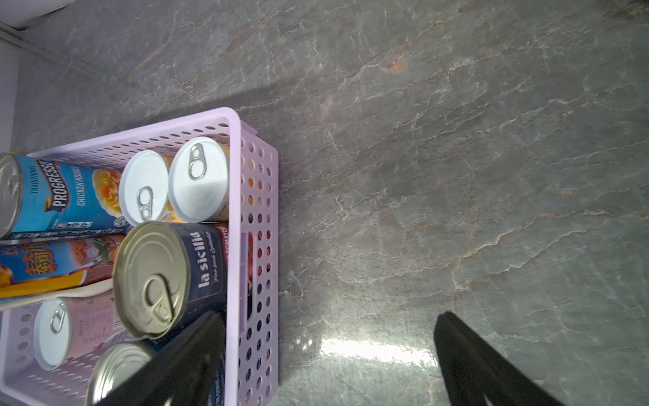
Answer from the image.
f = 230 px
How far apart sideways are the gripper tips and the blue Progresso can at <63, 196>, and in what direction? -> 0.272 m to the left
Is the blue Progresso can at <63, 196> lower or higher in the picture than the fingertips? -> Higher
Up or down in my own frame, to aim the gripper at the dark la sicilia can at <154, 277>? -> Down
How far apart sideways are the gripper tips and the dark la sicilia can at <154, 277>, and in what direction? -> 0.116 m to the left
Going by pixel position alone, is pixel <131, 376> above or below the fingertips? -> Below
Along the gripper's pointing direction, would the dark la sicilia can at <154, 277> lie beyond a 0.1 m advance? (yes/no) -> No
